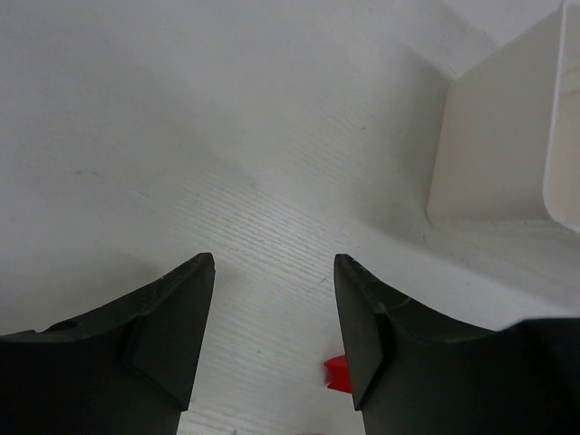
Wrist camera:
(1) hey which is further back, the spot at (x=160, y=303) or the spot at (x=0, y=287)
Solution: the spot at (x=0, y=287)
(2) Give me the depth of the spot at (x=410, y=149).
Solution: approx. 0.266m
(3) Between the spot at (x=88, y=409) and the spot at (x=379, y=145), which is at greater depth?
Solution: the spot at (x=379, y=145)
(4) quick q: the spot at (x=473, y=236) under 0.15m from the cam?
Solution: nope
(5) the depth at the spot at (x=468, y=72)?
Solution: approx. 0.269m
